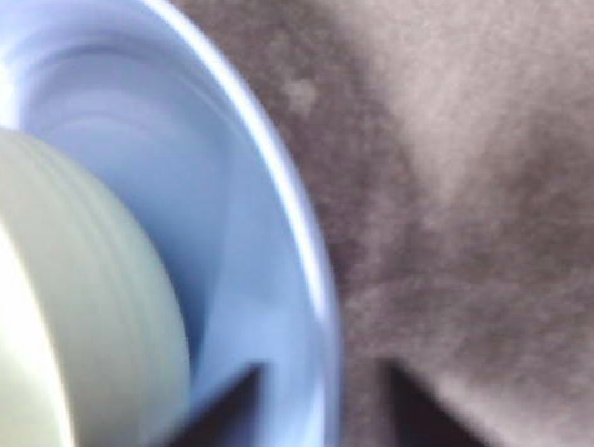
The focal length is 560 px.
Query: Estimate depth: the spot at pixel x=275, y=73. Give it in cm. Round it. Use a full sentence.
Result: The distance between the lens and the spot at pixel x=275, y=73 is 13 centimeters.
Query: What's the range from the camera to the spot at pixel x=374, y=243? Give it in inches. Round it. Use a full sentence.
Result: The spot at pixel x=374, y=243 has a depth from the camera of 5 inches.
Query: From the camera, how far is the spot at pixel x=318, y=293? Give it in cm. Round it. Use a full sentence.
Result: The camera sees the spot at pixel x=318, y=293 at a depth of 12 centimeters.
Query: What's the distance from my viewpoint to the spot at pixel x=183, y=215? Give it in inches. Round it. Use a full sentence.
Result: The estimated depth of the spot at pixel x=183, y=215 from the camera is 5 inches.
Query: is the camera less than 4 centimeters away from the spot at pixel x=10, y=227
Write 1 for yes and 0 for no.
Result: 0
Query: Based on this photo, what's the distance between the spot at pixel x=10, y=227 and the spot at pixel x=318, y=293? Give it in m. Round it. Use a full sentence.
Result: distance from the spot at pixel x=10, y=227 to the spot at pixel x=318, y=293 is roughly 0.06 meters
